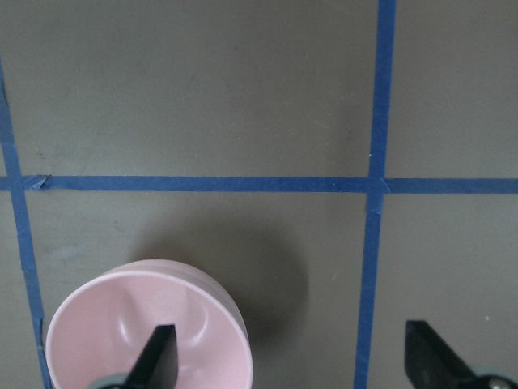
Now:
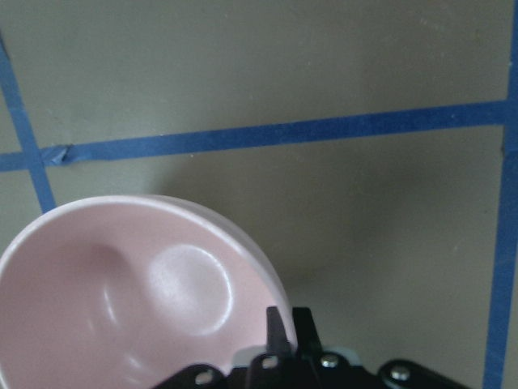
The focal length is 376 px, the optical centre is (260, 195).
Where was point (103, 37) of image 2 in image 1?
[87, 100]
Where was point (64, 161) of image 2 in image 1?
[42, 188]
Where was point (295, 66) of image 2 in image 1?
[229, 139]
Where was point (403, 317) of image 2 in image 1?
[297, 326]
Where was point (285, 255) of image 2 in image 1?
[212, 274]
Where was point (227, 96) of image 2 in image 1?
[178, 153]
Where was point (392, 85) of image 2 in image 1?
[294, 159]
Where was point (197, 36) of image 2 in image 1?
[160, 109]
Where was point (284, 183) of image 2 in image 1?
[215, 220]
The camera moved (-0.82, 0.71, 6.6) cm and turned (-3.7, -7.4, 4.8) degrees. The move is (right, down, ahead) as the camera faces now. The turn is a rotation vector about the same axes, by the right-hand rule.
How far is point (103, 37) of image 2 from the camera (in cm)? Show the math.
Same point in image 1: (87, 100)
Lens distortion: small
With the camera's turn undone = (87, 100) rotated by (3.7, 7.4, -4.8) degrees = (133, 92)
Shift in y = 92 - 37 = 55 px
Pixels from centre = 92 - 195 = -103 px
Depth = (focal length * move down - pixels from centre * move ahead) / shift = (376 * 0.71 - (-103) * 6.6) / 55 = (266.96 - (-679.8)) / 55 = 946.76 / 55 = 17.2 cm
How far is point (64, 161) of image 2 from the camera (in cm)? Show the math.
Same point in image 1: (42, 188)
Lens distortion: small
With the camera's turn undone = (42, 188) rotated by (3.7, 7.4, -4.8) degrees = (102, 180)
Shift in x = 102 - 64 = 38 px
Pixels from centre = 102 - 260 = -158 px
Depth = (focal length * move right - pixels from centre * move ahead) / shift = (376 * (-0.82) - (-158) * 6.6) / 38 = (-308.32 - (-1042.8)) / 38 = 734.48 / 38 = 19.3 cm
